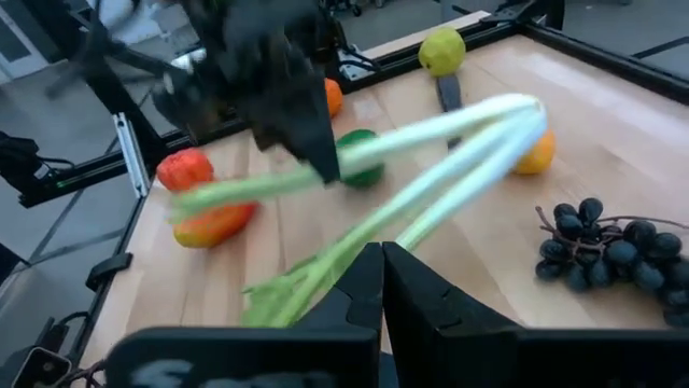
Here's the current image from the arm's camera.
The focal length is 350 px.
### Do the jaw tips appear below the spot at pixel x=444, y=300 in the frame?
No.

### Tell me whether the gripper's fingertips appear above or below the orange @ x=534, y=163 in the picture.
Below.

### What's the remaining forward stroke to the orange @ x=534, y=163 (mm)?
245 mm.

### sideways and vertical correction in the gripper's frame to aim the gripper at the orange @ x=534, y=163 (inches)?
Right 7.1 in, then down 1.4 in.

